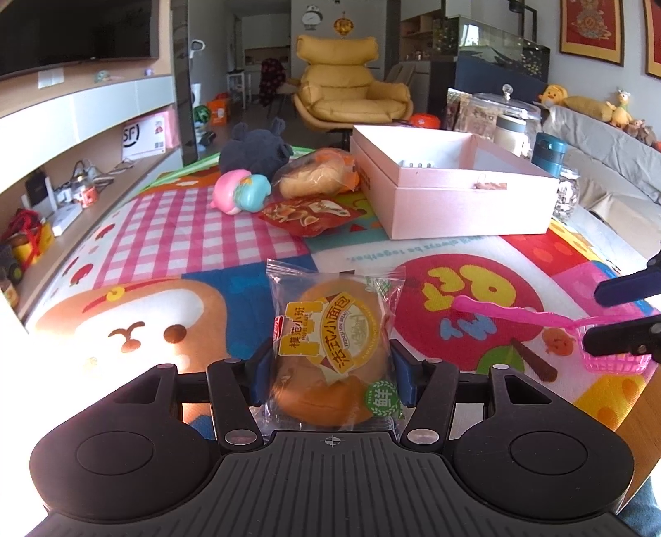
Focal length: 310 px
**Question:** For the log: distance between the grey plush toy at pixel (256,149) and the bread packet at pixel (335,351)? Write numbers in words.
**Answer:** twenty-eight centimetres

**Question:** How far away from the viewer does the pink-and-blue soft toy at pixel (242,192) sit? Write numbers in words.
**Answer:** twenty-eight centimetres

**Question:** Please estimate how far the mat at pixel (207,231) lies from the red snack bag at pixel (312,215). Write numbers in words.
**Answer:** ten centimetres

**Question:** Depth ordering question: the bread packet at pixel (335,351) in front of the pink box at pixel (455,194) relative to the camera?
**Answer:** yes

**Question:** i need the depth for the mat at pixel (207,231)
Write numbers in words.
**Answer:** twenty-eight centimetres

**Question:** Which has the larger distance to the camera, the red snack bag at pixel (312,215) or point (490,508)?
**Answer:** the red snack bag at pixel (312,215)

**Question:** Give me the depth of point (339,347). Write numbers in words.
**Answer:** thirteen centimetres

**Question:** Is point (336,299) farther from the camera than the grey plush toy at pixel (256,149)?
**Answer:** no

